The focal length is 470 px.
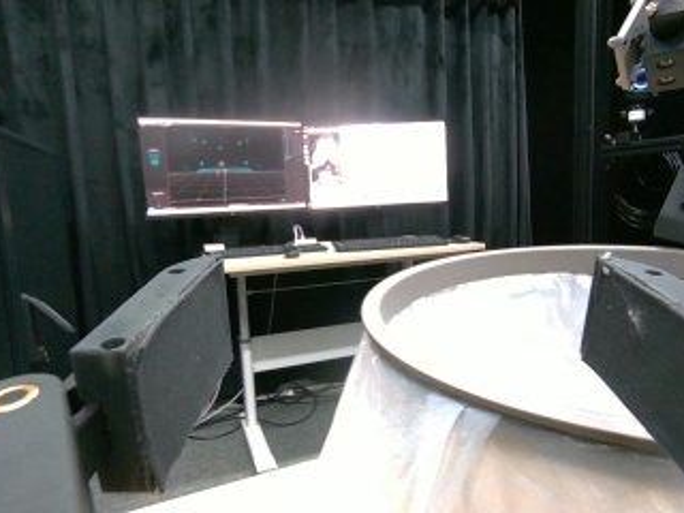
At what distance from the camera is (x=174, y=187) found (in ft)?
5.596

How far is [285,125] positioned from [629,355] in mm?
1863

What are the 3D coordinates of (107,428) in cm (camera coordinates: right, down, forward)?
(-3.5, 2.6, 7.0)

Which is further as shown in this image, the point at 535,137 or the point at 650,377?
the point at 535,137

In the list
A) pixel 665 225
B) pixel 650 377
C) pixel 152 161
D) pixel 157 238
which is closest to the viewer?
pixel 650 377

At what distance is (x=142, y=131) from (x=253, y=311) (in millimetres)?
811

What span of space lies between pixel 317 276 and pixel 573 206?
106.6cm

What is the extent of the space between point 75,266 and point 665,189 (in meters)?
2.058

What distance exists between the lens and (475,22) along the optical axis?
7.823 ft

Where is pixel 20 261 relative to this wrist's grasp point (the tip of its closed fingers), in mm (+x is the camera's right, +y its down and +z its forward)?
(-855, 6, 1127)

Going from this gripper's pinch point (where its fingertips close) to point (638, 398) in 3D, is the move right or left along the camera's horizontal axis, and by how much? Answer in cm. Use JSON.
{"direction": "right", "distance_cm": 3.8}

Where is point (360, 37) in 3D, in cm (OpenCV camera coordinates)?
(8.6, -102.0, 215.5)

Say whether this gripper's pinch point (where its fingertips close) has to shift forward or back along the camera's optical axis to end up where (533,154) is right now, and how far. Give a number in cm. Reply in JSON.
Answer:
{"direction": "forward", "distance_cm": 133.8}

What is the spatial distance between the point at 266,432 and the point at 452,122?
1717 mm

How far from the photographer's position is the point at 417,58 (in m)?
2.272

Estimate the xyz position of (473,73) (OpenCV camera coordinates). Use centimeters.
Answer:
(68.5, -95.2, 238.9)

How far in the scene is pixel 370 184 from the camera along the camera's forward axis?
1.939m

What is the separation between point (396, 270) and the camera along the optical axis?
215.6 cm

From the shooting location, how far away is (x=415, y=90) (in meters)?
2.280

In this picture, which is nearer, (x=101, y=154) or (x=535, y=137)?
(x=535, y=137)

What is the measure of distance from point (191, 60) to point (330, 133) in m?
0.637

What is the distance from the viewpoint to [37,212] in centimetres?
141.8

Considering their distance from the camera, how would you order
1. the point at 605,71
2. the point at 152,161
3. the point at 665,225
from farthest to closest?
the point at 152,161, the point at 605,71, the point at 665,225

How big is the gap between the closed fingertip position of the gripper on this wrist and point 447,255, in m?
1.688

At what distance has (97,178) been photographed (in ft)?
6.034

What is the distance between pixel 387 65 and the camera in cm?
221.7

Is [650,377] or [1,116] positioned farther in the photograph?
[1,116]
